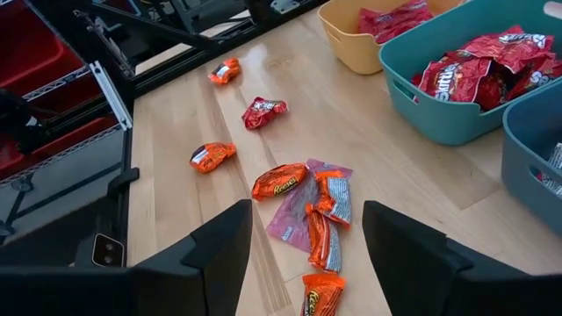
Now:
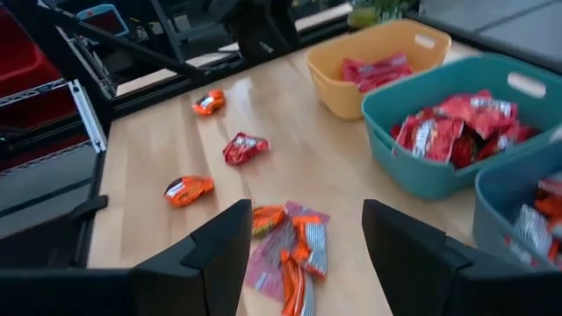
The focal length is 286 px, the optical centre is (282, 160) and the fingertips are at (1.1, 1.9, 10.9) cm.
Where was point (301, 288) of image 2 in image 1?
[326, 236]
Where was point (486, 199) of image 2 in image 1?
[516, 137]
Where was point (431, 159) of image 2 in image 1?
[455, 103]
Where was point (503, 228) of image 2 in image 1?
[538, 164]
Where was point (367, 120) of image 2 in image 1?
[386, 71]
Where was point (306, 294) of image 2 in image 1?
[331, 241]
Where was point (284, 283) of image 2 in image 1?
[310, 233]
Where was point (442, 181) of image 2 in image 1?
[467, 124]
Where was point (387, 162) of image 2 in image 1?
[408, 112]
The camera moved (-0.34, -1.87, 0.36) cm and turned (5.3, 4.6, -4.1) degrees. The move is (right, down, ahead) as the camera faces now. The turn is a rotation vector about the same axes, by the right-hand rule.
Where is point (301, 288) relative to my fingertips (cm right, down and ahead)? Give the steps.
In image 1: (326, 236)
Lens distortion: small
With the camera's turn undone = (326, 236) rotated by (-5.3, -4.6, 4.1) degrees = (297, 267)
Shift in y = 267 - 288 = -21 px
Pixels from centre = 267 - 160 = 107 px
Depth = (focal length · move down - pixels from centre · move ahead) / shift = (286 · (-1.87) - 107 · 0.36) / (-21) = (-534.82 - 38.52) / (-21) = -573.34 / (-21) = 27.3 cm
Right of the camera = (x - centre x) · depth / focal length = (301 - 282) · 27.3 / 286 = 1.8 cm
Down from the camera = (y - centre y) · depth / focal length = (288 - 160) · 27.3 / 286 = 12.2 cm
From the fingertips = (right, down, depth) - fingertips = (1.8, 12.2, 27.3) - (1.1, 1.9, 10.9) = (0.7, 10.3, 16.4) cm
Would the fingertips close on that exact spot? no
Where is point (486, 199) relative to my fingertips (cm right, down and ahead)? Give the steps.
In image 1: (516, 137)
Lens distortion: small
With the camera's turn undone = (516, 137) rotated by (-5.3, -4.6, 4.1) degrees = (480, 179)
Shift in y = 179 - 199 = -20 px
Pixels from centre = 179 - 160 = 19 px
Depth = (focal length · move down - pixels from centre · move ahead) / shift = (286 · (-1.87) - 19 · 0.36) / (-20) = (-534.82 - 6.84) / (-20) = -541.66 / (-20) = 27.1 cm
Right of the camera ≈ 19.6 cm
Down from the camera ≈ 3.8 cm
From the fingertips = (right, down, depth) - fingertips = (19.6, 3.8, 27.1) - (1.1, 1.9, 10.9) = (18.5, 1.9, 16.2) cm
Would the fingertips close on that exact spot? no
